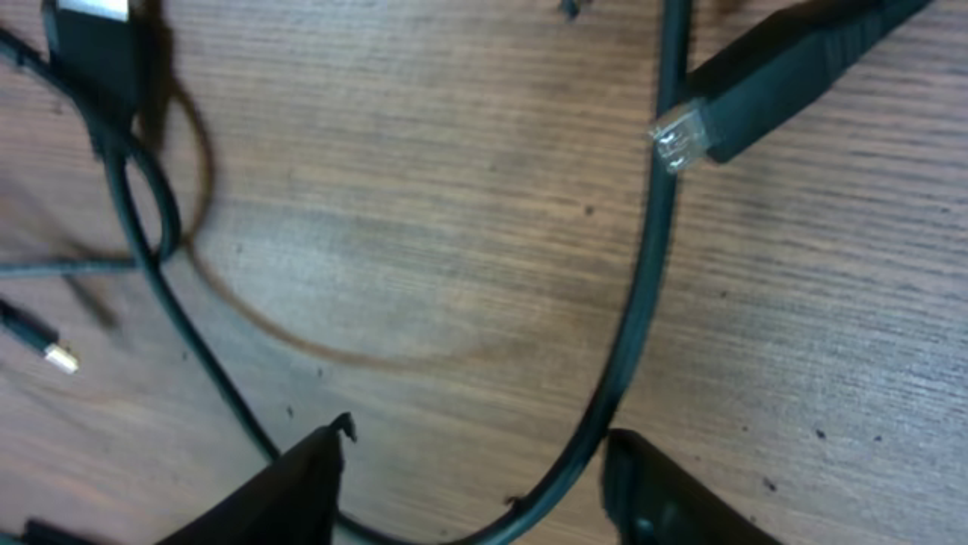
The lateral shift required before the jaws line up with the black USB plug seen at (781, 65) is 4.8 centimetres to the right.
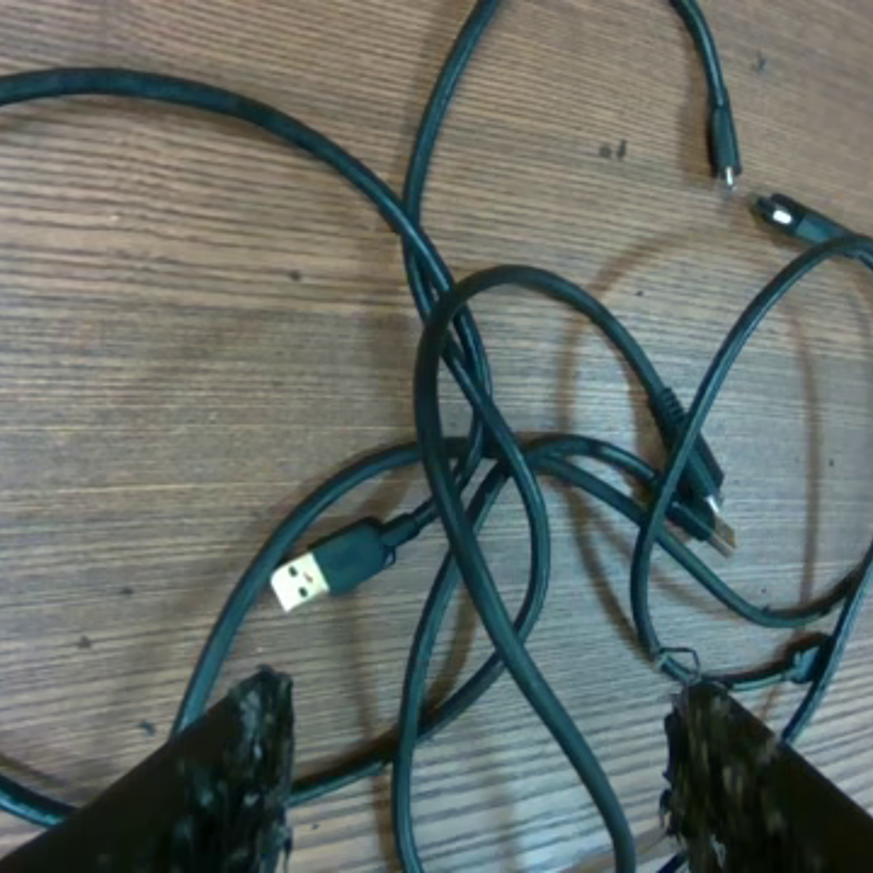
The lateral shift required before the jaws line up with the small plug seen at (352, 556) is 3.7 centimetres to the left.
